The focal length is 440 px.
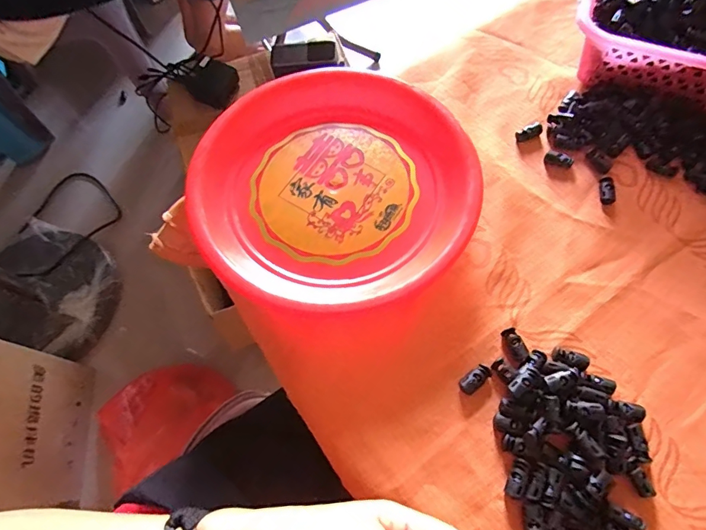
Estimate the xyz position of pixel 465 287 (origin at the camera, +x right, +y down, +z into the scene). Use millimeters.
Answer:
(100, 20, 395)

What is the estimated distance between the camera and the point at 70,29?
0.907 metres

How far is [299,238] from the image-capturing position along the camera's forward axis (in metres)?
0.396

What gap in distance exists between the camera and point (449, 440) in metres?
0.346

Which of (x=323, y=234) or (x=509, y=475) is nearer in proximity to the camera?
(x=509, y=475)

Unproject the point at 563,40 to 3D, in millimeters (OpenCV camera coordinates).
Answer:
(246, -263, 520)

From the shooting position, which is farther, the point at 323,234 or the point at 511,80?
the point at 511,80

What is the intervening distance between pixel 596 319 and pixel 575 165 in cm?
16.0

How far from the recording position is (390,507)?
26.3 centimetres

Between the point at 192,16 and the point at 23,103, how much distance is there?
0.475m

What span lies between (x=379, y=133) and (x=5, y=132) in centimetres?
113.5

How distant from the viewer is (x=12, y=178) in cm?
104.4

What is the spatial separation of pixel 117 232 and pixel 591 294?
1.039 m

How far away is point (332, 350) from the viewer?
363 mm

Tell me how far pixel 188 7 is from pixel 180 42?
125 mm

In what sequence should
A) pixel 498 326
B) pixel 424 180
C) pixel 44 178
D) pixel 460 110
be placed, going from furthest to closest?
pixel 44 178 → pixel 460 110 → pixel 424 180 → pixel 498 326

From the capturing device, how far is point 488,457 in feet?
1.116

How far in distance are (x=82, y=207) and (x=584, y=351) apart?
3.688ft

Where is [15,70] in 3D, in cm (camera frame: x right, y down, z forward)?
(-85.3, -49.0, 112.4)

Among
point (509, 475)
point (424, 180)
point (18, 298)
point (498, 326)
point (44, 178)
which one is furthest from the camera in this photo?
point (44, 178)

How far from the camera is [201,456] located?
0.411 meters

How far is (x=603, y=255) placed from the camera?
0.407 m

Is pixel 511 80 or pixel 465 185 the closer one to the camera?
pixel 465 185
